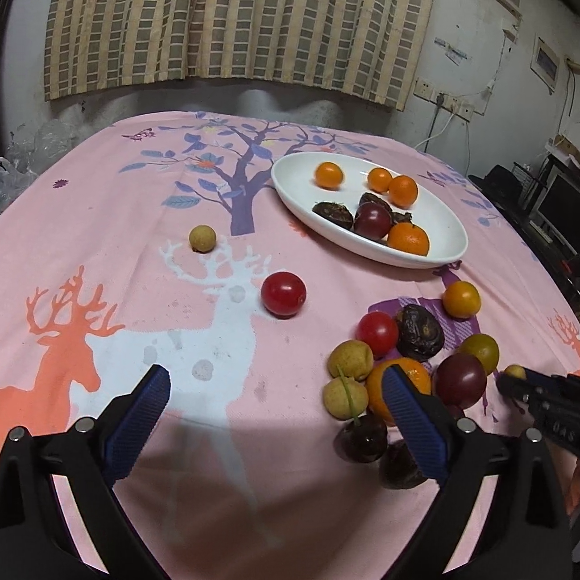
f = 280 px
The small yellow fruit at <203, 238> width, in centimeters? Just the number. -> 2.4
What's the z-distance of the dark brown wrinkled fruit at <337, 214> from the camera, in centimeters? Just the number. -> 25.2
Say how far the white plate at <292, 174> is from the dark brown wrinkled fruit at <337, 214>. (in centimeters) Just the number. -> 11.7
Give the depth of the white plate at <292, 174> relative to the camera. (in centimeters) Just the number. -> 33.1
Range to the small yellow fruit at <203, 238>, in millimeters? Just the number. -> 225
